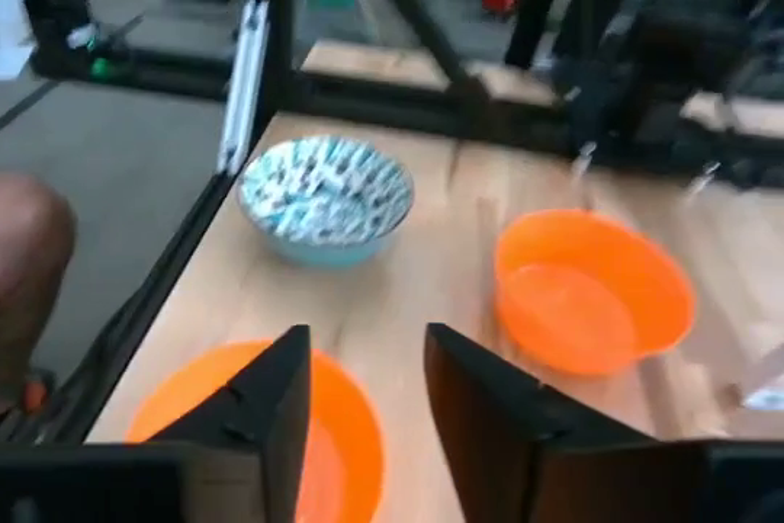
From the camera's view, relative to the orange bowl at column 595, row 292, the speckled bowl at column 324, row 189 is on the left.
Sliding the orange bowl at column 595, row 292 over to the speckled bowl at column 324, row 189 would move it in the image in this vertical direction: up.
